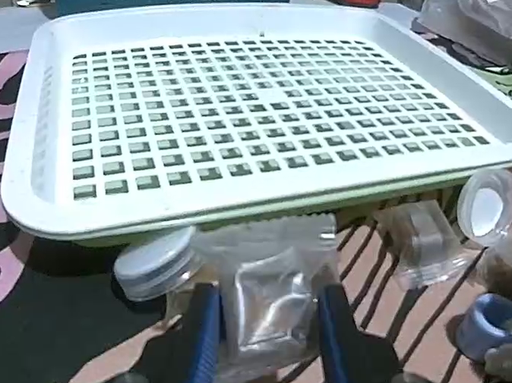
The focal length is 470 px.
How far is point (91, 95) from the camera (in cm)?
28.7
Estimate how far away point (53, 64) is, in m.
0.291
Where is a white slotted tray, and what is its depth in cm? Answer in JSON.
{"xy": [150, 117], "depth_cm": 27.1}
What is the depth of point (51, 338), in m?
0.158
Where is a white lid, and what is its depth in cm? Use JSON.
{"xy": [150, 268], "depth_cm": 16.3}
